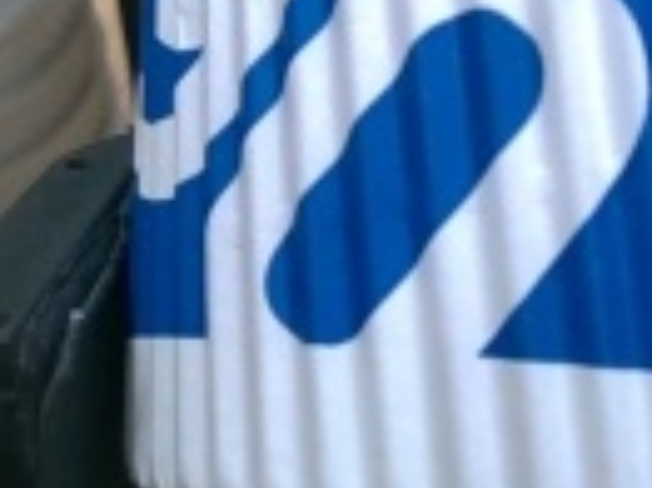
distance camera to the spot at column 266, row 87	6.6 cm
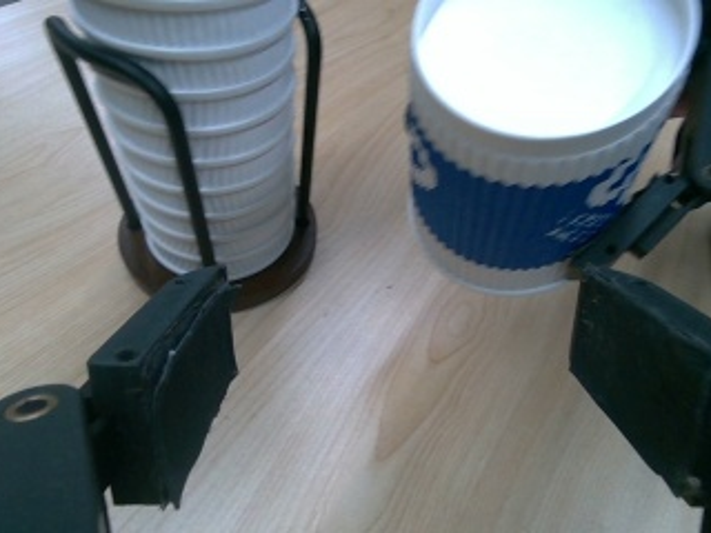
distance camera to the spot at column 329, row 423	21.6 cm
